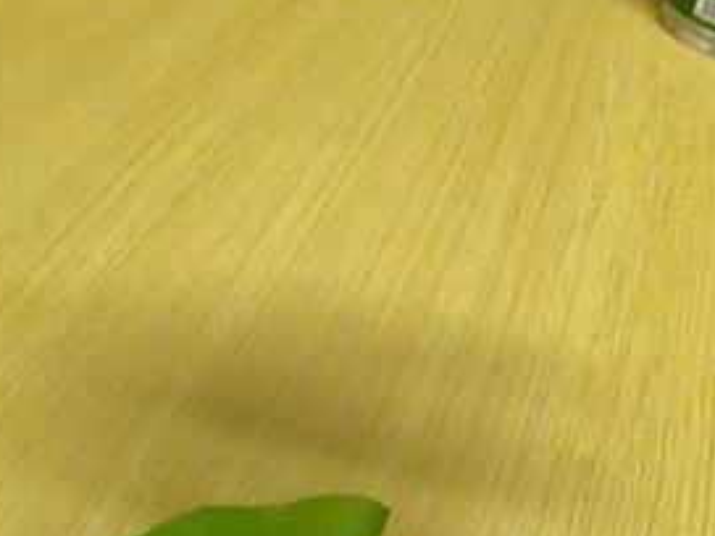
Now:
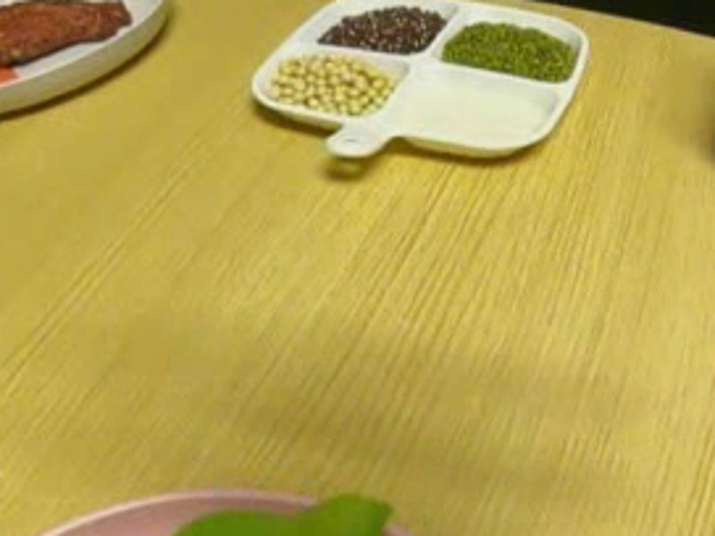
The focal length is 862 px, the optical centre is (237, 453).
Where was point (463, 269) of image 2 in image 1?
[9, 23]
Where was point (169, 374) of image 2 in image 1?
out of view
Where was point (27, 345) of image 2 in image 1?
out of view
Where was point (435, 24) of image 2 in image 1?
out of view
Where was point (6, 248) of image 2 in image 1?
out of view
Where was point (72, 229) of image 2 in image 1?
out of view
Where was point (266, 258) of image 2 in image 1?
out of view
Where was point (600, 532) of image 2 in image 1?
[20, 155]
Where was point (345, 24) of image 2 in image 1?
out of view
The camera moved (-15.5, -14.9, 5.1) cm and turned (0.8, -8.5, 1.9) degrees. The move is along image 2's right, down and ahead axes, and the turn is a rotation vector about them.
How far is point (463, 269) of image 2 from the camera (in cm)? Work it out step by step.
Match in image 1: (9, 23)
Lens distortion: too large to triangulate
Depth ≈ 32.9 cm
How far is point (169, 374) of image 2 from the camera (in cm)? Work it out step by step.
Match in image 1: out of view, so can't triangulate
Depth ≈ 32.6 cm
